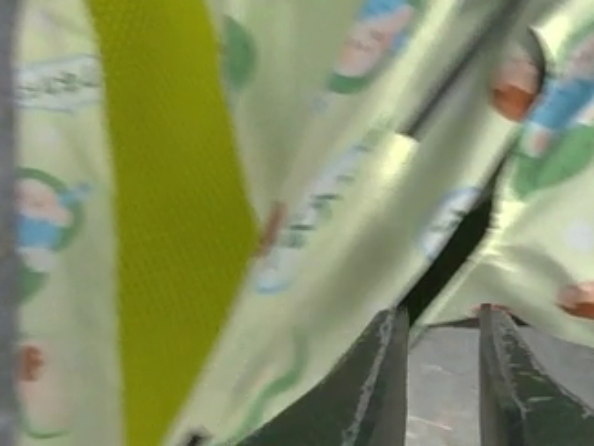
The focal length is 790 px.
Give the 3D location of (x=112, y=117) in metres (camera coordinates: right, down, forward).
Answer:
(-0.078, -0.046, 0.365)

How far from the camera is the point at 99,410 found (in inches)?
13.94

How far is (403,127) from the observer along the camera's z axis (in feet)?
0.59

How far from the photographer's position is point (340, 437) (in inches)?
3.36

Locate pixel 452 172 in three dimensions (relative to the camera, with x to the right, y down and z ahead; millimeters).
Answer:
(37, -12, 184)

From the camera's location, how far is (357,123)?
18.5 centimetres

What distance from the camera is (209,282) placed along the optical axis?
1.118 feet

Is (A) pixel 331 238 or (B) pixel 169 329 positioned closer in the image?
(A) pixel 331 238

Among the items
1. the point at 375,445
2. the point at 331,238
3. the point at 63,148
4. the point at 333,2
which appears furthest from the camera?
the point at 63,148

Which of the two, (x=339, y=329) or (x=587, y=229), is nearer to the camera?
(x=339, y=329)

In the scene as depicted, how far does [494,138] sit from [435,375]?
23.8 cm

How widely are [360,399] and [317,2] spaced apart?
0.632ft

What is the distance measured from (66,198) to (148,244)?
0.145ft

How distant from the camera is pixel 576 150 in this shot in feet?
0.66

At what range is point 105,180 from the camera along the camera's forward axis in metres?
0.36

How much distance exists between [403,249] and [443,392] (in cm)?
23.4

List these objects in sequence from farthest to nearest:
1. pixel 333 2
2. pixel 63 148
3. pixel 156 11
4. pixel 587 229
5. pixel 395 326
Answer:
pixel 63 148 > pixel 156 11 > pixel 333 2 > pixel 587 229 > pixel 395 326

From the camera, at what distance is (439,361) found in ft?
1.32

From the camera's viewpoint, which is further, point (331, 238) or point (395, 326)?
point (331, 238)

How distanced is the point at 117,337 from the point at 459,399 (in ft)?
0.55

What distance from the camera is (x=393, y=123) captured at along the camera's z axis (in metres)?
0.18

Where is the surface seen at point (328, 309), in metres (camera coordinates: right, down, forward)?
(0.008, 0.020, 0.187)

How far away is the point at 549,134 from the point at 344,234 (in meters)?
0.06
